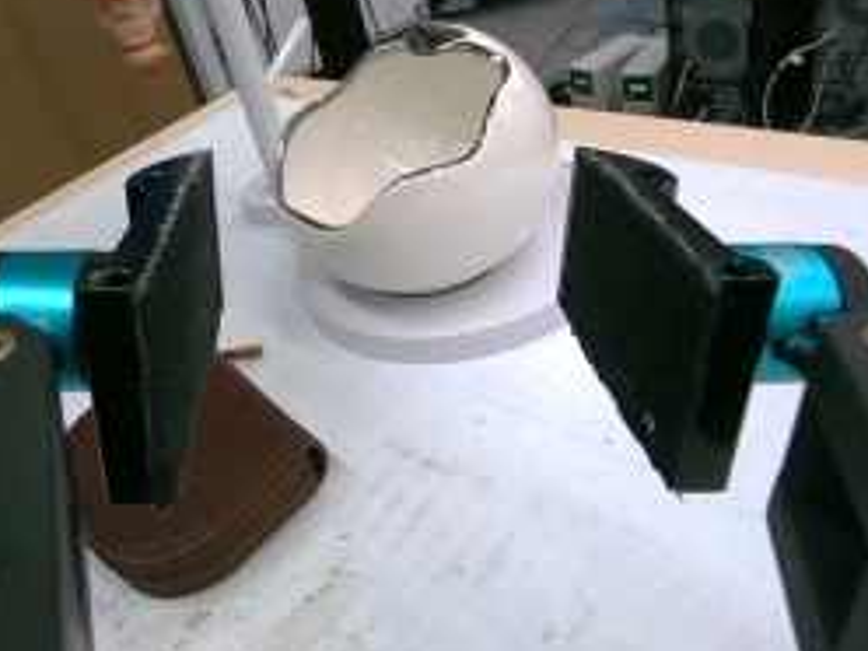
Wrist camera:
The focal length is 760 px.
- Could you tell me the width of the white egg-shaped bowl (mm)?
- 124 millimetres
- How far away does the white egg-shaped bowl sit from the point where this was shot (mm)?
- 379 millimetres
